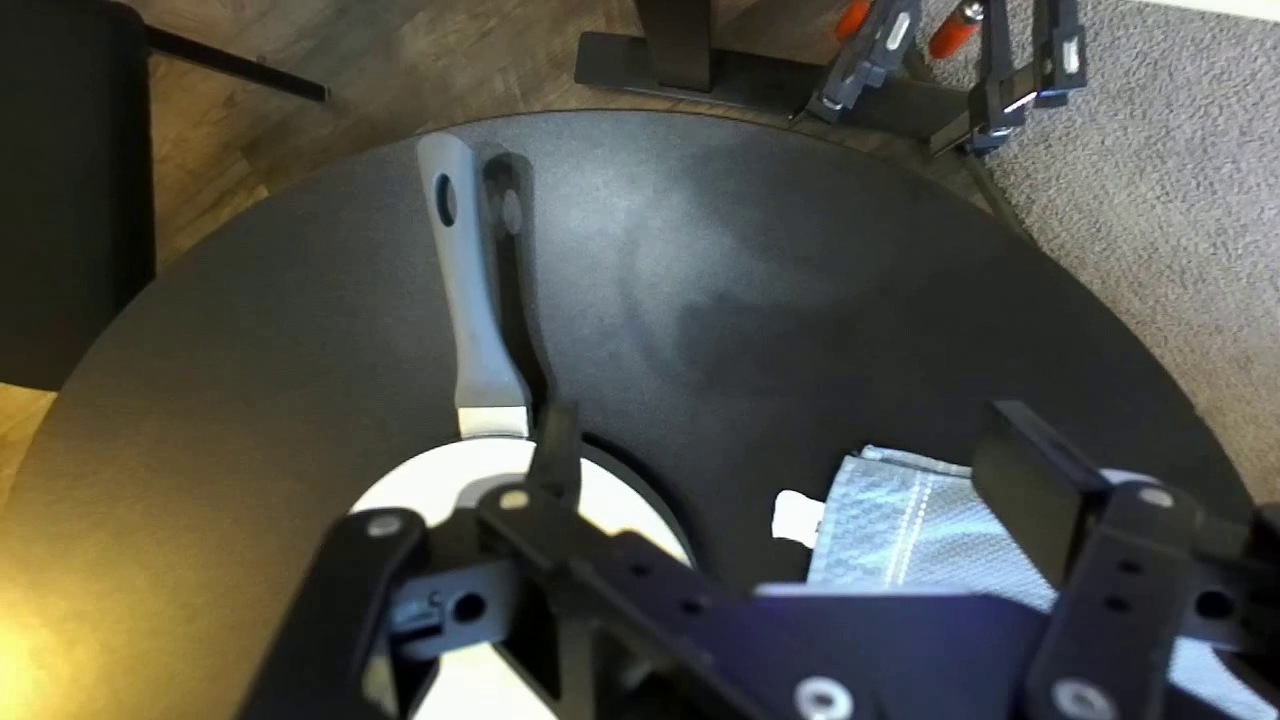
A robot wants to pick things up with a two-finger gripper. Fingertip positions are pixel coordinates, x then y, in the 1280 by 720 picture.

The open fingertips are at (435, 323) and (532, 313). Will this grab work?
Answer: Yes

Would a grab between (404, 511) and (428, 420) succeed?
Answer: Yes

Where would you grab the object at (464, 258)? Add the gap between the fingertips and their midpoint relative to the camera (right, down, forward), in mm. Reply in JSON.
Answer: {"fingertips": [[450, 339], [545, 366]], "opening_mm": 65, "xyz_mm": [-95, -6, 480]}

